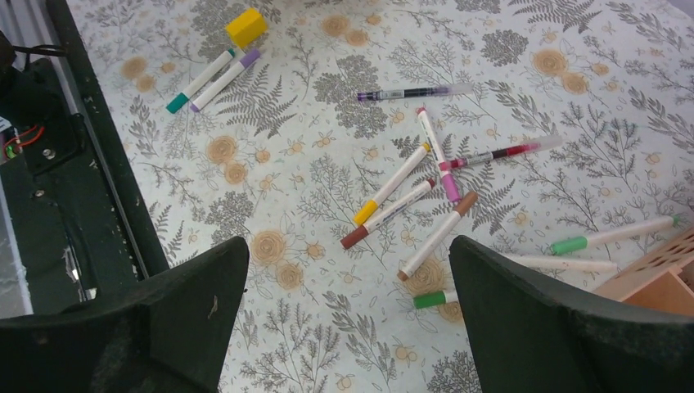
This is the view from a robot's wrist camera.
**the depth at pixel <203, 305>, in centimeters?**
about 10.5 centimeters

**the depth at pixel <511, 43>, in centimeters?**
about 45.7 centimeters

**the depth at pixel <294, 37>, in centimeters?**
about 50.3 centimeters

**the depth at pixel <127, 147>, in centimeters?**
about 46.9 centimeters

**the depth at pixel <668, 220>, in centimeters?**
about 34.8 centimeters

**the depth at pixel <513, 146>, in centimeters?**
about 40.6 centimeters

